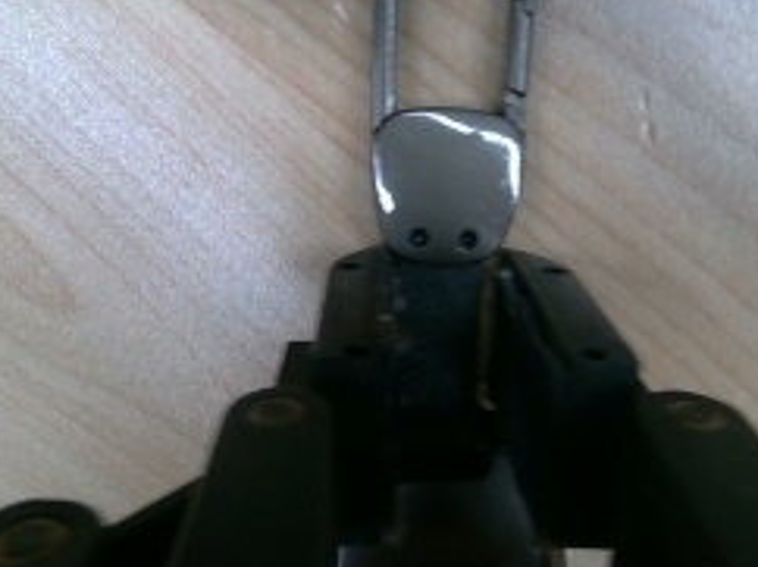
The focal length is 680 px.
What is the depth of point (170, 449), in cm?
11.5
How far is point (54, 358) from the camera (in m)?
0.110
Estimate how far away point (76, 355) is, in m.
0.110
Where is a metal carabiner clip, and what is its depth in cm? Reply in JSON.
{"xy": [446, 155], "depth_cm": 8.2}
